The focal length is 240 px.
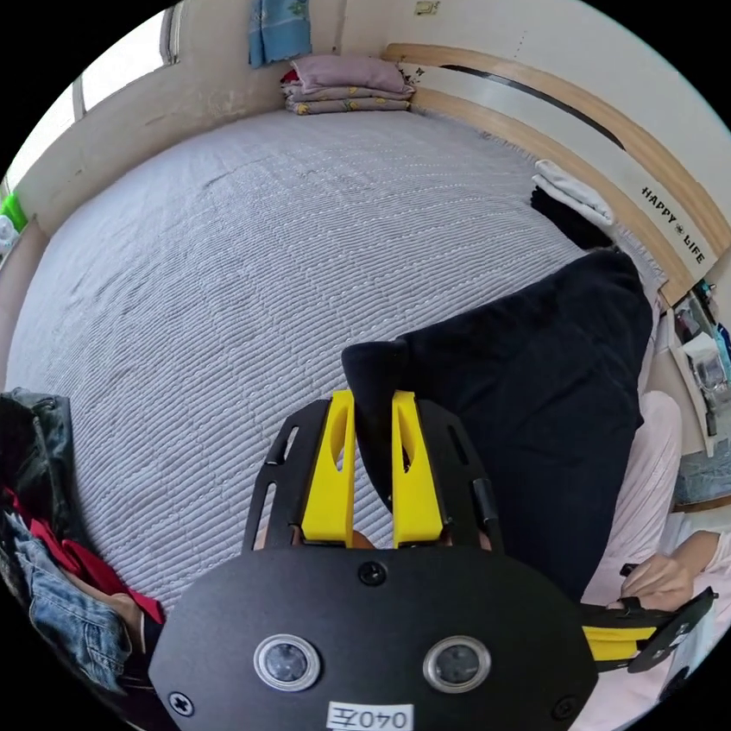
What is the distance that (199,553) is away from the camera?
0.593 ft

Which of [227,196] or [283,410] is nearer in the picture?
[283,410]

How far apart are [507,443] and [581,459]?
12.1cm

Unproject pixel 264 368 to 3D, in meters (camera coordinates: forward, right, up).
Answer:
(0.285, -0.124, -0.002)

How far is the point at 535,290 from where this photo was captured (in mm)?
316

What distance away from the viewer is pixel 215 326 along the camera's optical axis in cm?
30.5

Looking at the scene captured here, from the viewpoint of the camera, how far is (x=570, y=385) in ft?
0.849

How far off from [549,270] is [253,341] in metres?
0.596

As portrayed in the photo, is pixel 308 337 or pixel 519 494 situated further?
pixel 308 337

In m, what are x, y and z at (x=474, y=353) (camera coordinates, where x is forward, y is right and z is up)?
(0.263, 0.125, 0.015)

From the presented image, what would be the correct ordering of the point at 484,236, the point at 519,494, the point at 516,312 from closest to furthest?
the point at 519,494 → the point at 516,312 → the point at 484,236

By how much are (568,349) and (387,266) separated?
1.019 ft

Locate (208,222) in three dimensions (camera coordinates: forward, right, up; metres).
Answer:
(0.424, -0.348, 0.321)

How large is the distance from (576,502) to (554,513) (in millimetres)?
39

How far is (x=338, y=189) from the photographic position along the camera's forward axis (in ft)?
1.599

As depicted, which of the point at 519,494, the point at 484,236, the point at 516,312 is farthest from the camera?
the point at 484,236

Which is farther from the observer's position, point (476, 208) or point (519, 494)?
point (476, 208)

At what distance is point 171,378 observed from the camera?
26.9 cm

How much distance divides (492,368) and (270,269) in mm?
352

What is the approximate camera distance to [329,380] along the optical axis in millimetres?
281

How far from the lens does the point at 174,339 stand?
29.4cm

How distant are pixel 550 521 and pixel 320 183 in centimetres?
76.3

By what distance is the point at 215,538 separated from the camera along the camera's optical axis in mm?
191
